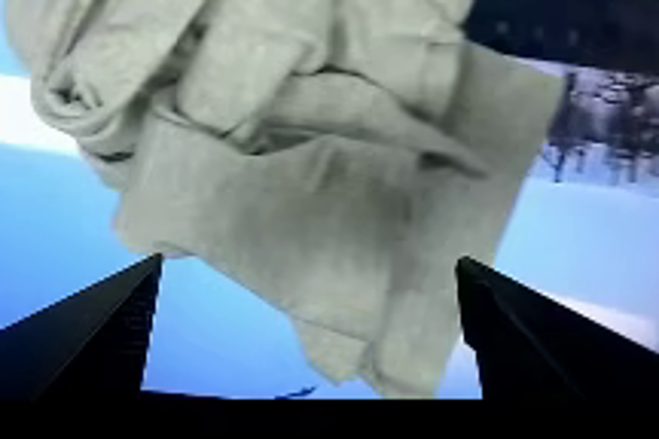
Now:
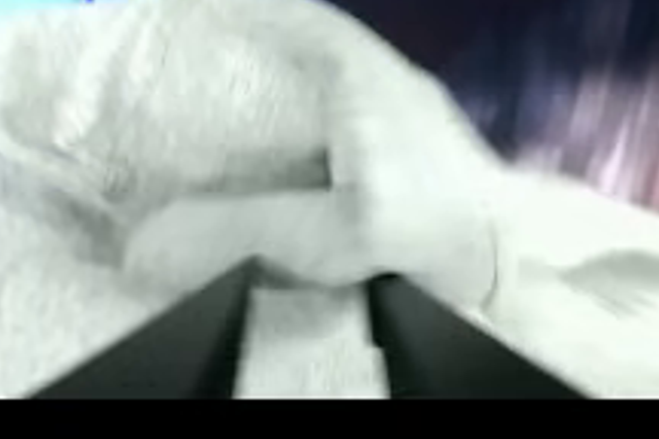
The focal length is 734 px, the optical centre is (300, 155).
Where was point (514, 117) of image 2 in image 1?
out of view
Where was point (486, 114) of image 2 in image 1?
out of view
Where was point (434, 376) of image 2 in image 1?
on the gripper
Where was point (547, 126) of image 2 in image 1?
out of view
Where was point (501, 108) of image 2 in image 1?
out of view
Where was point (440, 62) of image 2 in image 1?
out of view
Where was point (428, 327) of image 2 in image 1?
on the gripper
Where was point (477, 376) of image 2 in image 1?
on the gripper
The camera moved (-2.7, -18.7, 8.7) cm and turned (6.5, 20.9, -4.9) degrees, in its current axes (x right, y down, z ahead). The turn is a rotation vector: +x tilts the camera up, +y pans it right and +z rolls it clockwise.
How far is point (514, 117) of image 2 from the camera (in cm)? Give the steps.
Match in image 1: out of view, so can't triangulate
Depth by eye ≈ 32.5 cm
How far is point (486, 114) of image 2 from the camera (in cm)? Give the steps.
Match in image 1: out of view, so can't triangulate
Depth by eye ≈ 31.9 cm
